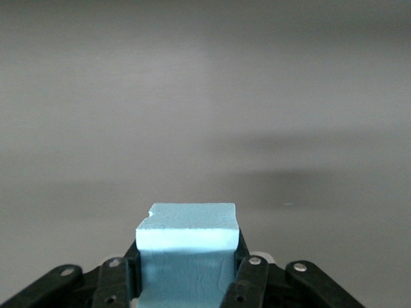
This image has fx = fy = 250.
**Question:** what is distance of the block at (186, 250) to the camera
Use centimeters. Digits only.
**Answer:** 12.9

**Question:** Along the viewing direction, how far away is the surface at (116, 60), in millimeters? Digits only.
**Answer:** 399

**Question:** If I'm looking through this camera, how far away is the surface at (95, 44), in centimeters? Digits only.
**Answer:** 39.4

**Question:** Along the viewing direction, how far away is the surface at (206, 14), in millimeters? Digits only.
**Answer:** 379

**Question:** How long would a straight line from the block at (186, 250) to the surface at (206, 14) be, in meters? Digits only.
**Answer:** 0.366

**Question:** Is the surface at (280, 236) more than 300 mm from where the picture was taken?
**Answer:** yes

